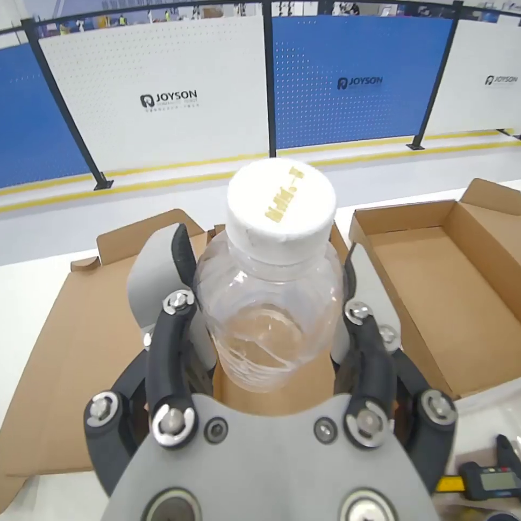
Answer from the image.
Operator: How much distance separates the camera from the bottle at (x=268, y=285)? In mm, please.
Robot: 93mm.
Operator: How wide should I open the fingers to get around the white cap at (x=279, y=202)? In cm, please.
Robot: 3.3cm.
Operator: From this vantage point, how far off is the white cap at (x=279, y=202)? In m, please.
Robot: 0.079m.
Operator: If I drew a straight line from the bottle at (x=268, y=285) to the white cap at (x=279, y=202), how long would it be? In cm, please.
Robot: 3.1cm.
